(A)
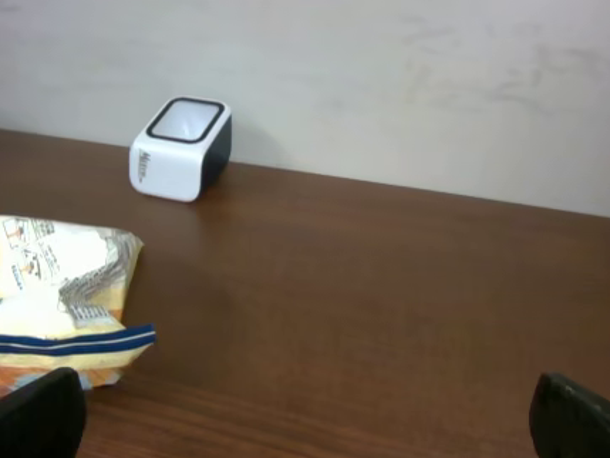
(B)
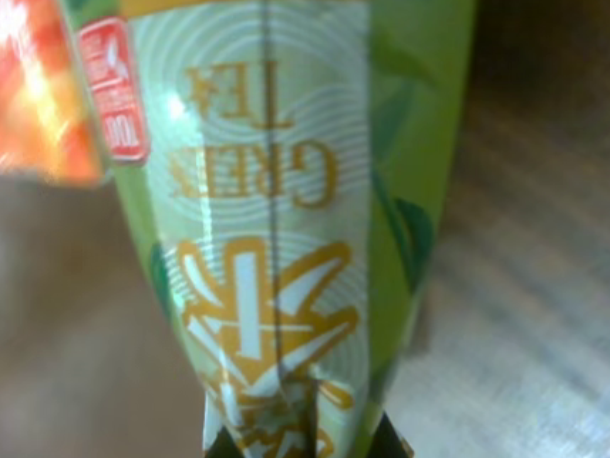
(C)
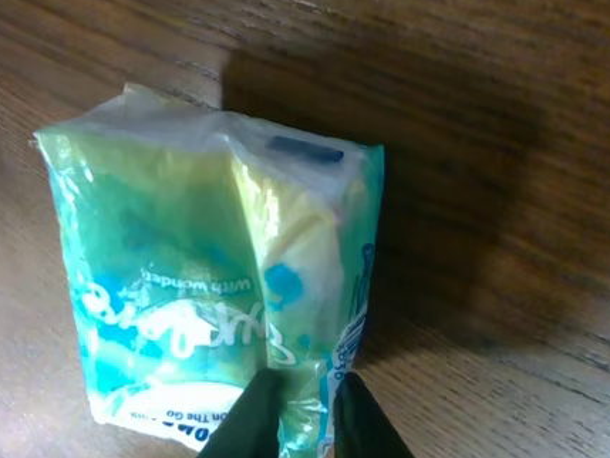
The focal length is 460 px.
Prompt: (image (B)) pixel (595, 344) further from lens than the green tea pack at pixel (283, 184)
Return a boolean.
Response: true

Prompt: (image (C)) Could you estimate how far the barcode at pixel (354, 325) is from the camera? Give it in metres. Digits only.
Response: 0.081

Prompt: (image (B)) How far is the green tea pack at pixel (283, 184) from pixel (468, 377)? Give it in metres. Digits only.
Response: 0.082

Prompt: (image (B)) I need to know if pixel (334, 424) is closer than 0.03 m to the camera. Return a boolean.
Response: false

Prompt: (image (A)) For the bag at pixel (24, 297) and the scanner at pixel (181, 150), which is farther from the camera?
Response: scanner

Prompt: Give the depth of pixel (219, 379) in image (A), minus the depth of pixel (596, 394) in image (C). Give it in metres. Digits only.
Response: 0.240

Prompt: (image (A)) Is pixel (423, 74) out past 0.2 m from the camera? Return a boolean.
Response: true

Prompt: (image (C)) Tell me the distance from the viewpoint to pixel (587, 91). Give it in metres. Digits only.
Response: 0.063

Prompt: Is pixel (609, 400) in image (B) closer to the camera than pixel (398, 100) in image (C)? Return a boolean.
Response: false

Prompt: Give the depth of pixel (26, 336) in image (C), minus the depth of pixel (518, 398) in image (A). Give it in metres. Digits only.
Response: -0.131

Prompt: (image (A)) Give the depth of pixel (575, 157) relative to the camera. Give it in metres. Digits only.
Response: 0.568

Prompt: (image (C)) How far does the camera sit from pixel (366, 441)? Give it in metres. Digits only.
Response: 0.064

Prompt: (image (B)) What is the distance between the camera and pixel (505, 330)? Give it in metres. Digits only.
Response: 0.105

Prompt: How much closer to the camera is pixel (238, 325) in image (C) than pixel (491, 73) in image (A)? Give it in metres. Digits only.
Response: 0.459

